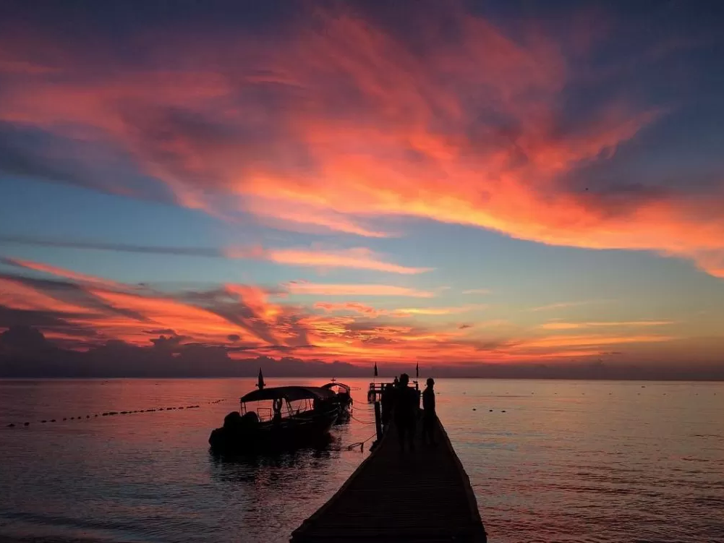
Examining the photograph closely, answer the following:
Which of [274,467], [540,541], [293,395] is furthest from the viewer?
[293,395]

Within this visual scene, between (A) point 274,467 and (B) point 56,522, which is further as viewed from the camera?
(A) point 274,467

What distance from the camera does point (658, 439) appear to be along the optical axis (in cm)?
5256

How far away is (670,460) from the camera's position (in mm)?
39453

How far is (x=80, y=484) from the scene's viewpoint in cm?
2974

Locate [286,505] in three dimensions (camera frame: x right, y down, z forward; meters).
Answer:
(-3.27, 10.21, 24.81)

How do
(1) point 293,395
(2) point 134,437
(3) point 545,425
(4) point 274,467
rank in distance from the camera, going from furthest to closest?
(3) point 545,425, (2) point 134,437, (1) point 293,395, (4) point 274,467

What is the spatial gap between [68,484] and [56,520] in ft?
28.0

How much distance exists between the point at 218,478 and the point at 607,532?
2007cm

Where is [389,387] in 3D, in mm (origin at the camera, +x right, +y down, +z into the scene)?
(2698, 11490, 56075)

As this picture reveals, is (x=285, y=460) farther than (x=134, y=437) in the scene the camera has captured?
No

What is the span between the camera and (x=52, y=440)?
1964 inches

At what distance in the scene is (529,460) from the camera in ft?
125

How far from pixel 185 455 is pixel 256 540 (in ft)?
76.7

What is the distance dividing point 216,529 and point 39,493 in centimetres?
1237

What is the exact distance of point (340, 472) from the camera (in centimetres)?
3318

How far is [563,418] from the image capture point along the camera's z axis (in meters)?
79.5

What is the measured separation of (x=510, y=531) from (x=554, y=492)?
788 cm

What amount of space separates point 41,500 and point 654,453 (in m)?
40.6

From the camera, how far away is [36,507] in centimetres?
2460

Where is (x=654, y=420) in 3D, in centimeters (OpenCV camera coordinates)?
(3963, 2023, 7711)

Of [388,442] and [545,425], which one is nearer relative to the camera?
[388,442]

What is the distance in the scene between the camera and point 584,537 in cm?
2008
